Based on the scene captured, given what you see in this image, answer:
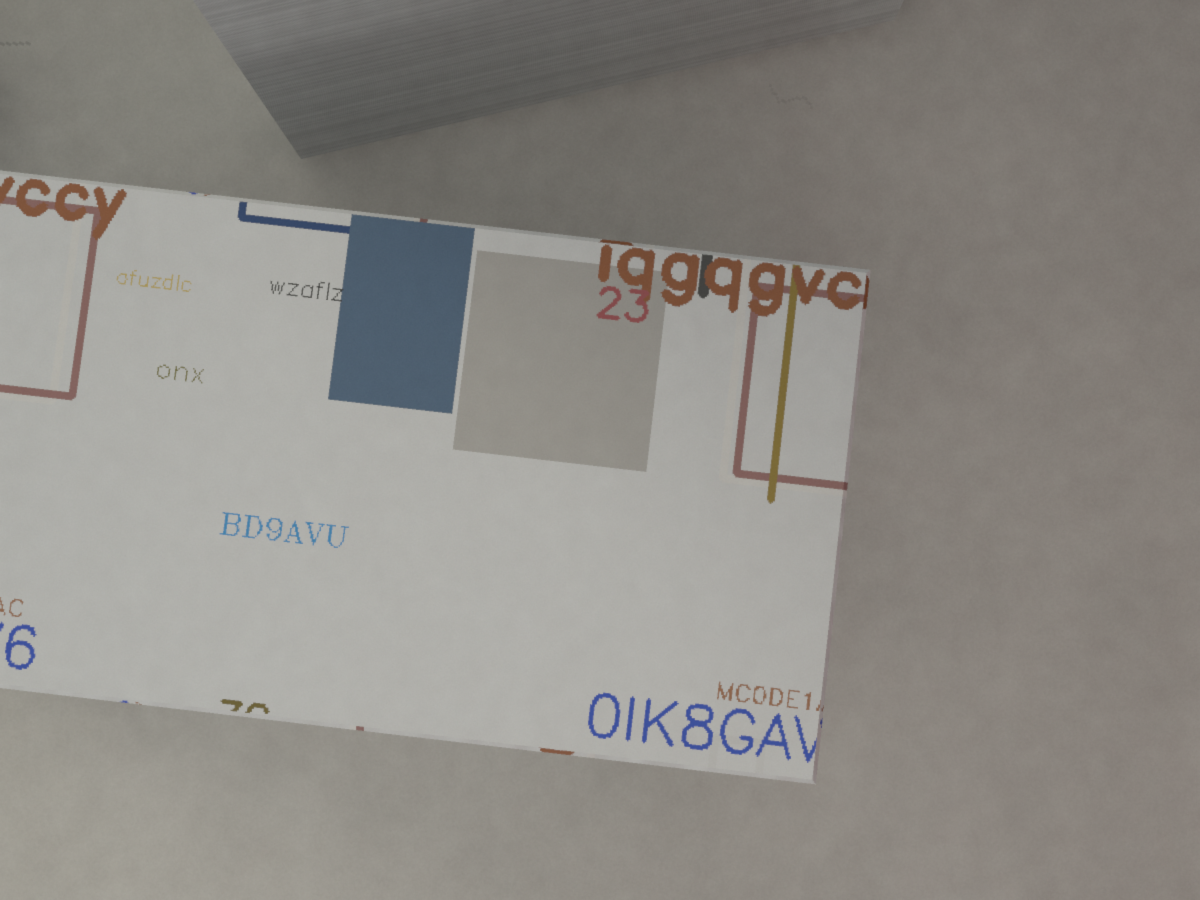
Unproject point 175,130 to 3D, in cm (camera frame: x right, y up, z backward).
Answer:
(-9.8, 7.4, -46.5)

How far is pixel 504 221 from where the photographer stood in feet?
1.519

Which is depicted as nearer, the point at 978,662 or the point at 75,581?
the point at 75,581

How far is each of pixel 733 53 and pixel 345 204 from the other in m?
0.096

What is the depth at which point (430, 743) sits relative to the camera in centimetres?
45.3

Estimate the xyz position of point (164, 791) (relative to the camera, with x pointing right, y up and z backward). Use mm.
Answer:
(-98, -77, -453)

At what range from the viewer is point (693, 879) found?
1.477 ft

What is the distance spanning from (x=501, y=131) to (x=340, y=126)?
0.041 meters

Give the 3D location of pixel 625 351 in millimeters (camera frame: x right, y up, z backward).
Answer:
(5, 18, -368)

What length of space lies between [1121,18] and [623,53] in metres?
0.120

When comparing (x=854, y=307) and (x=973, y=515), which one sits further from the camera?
(x=973, y=515)

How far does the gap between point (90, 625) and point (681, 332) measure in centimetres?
12.0

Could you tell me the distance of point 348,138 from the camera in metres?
0.453

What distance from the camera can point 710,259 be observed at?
0.369 meters

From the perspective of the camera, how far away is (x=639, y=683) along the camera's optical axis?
1.191 ft

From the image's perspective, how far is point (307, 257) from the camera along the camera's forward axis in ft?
1.213

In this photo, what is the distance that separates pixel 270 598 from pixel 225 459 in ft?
0.088

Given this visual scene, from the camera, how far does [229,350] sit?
36.8 centimetres

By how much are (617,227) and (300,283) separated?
0.368 ft

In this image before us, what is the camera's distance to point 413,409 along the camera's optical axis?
0.367 metres
